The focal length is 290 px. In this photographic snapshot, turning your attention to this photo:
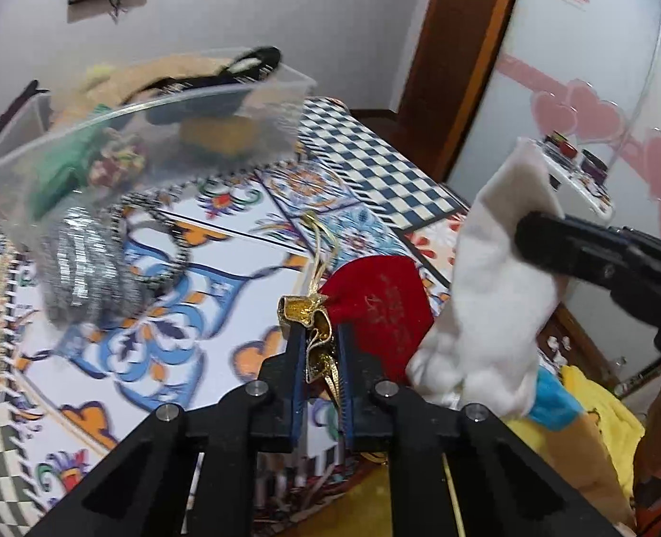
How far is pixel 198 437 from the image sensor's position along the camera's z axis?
63 millimetres

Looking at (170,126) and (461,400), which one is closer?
(461,400)

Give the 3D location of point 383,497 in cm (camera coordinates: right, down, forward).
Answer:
(2.6, 10.8, 10.5)

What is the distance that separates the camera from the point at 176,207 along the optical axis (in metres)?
0.181

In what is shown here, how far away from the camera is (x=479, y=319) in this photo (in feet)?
0.291

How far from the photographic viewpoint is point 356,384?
3.27 inches

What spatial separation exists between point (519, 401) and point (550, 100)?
50.24 inches

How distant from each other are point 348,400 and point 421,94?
2.394m

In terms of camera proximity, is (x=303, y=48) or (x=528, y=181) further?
(x=303, y=48)

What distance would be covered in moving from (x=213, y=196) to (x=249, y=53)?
4.91 inches

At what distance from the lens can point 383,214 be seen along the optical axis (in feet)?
0.721

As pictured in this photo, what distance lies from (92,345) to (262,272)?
0.107 meters

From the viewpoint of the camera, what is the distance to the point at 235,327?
0.139m

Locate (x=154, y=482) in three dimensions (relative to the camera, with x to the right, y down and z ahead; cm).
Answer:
(-3.7, 4.6, 4.1)

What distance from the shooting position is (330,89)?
178.5 centimetres

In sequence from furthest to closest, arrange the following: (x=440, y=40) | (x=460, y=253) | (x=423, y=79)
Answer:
(x=423, y=79) → (x=440, y=40) → (x=460, y=253)

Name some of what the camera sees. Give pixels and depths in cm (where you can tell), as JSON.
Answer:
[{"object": "red velvet pouch", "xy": [385, 303]}, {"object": "silver striped pouch", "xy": [85, 265], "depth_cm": 11.1}]

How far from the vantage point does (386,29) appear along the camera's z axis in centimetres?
156.9
